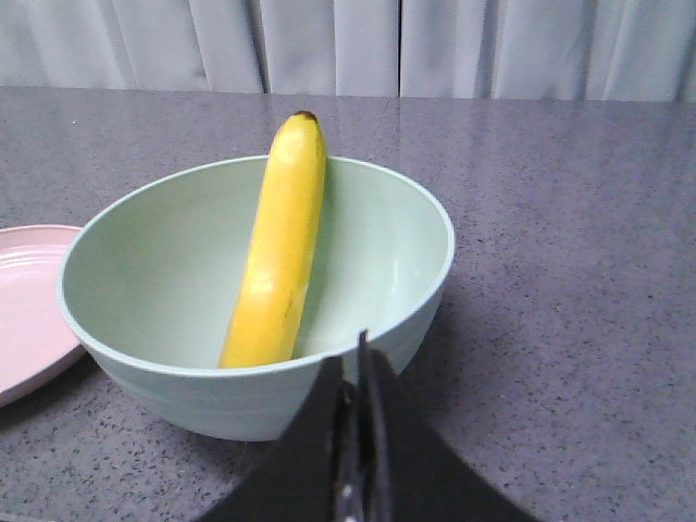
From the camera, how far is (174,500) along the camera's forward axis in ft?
0.864

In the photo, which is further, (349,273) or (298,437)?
(349,273)

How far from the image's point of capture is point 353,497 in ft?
0.326

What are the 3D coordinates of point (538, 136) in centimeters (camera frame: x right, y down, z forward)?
(22.1, -12.7, 61.2)

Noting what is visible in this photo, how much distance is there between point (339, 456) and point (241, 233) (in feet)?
0.990

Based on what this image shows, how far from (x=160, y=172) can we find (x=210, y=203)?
24.9 centimetres

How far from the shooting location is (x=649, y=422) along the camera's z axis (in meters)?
0.288

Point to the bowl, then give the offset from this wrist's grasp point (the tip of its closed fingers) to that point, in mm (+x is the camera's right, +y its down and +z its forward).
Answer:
[164,273], offset (-115, -16, 220)

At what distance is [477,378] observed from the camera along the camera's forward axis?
0.318 meters

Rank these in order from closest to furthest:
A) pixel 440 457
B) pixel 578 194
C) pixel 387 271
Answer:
pixel 440 457 < pixel 387 271 < pixel 578 194

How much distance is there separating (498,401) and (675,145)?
1.409 ft

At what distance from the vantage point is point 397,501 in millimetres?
64

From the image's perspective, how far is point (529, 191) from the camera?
0.506 m

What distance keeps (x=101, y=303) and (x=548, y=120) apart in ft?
1.829

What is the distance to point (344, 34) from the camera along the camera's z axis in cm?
71.5

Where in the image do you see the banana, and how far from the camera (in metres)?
(281, 250), 0.315 metres

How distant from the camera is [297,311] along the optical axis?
0.316 meters

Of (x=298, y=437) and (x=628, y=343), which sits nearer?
(x=298, y=437)

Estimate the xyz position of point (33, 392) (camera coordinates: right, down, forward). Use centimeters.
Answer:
(-18.8, 8.6, 32.6)
